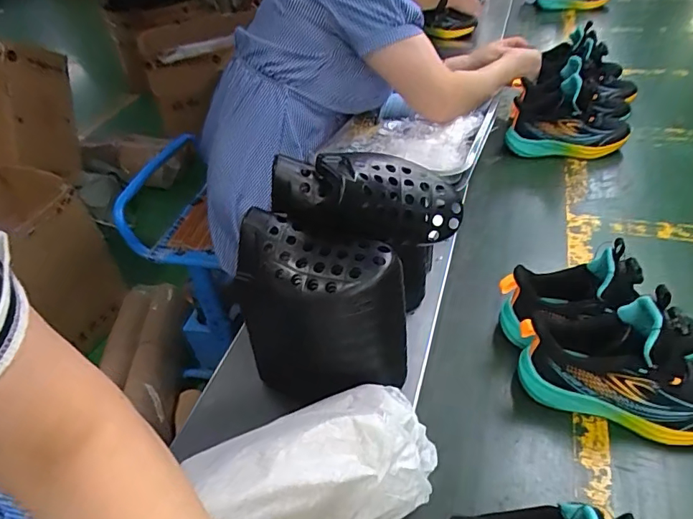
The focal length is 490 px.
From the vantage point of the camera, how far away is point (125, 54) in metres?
2.383

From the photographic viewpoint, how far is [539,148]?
2.781 ft

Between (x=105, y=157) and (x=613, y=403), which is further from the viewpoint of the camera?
(x=105, y=157)

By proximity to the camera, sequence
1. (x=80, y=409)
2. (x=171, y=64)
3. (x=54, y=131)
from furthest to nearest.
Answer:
1. (x=171, y=64)
2. (x=54, y=131)
3. (x=80, y=409)

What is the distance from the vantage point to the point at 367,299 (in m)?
0.438

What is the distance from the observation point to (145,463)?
256 mm

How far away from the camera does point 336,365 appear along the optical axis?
0.504m

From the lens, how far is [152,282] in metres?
1.477

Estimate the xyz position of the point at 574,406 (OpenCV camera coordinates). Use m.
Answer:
(0.234, 0.151, 0.501)

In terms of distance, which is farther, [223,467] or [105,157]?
[105,157]

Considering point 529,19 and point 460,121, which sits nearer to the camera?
point 460,121

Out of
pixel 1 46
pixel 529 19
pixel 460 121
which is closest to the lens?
pixel 460 121

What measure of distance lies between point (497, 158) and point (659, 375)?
1.737 ft

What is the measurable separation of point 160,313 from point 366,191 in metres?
1.143

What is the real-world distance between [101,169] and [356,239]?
1.943 metres

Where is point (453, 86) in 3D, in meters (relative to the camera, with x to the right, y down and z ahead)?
(0.180, -0.290, 0.819)

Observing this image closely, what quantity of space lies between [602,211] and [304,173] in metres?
0.505

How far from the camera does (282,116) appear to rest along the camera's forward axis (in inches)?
32.86

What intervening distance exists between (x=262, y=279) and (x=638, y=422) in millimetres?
389

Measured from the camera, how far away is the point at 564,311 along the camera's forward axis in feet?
1.737

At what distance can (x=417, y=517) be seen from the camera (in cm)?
45.0

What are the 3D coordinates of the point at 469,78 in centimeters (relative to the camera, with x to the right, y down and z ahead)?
(20.3, -29.8, 80.5)

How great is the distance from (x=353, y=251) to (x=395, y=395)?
0.146 metres
